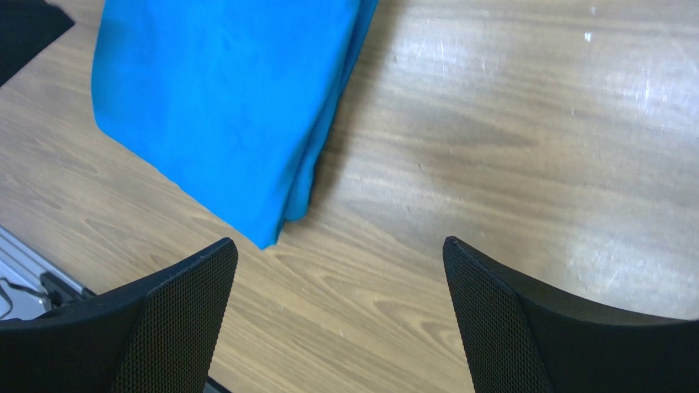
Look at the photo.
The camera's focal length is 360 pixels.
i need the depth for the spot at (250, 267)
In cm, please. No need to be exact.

31 cm.

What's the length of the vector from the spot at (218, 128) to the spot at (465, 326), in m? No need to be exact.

0.22 m.

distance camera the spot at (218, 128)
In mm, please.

264 mm.

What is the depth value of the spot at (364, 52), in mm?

218 mm.

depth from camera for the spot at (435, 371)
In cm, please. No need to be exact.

25 cm.

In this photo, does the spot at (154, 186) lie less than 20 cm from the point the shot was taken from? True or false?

False.

